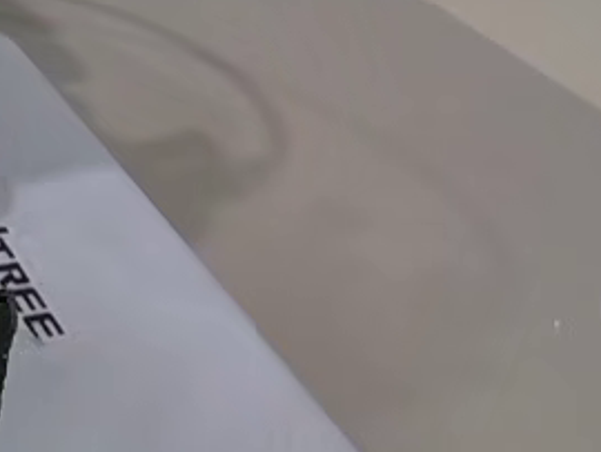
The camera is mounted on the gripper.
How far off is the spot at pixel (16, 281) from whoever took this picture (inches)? Approx. 8.0 in.
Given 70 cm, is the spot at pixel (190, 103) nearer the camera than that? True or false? True.
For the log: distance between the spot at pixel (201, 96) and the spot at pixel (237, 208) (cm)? Approx. 6.3 cm.
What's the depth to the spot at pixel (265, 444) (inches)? Approx. 7.5 in.
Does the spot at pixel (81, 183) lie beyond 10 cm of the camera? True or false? True.
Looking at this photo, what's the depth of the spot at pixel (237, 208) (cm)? Approx. 27.4 cm.
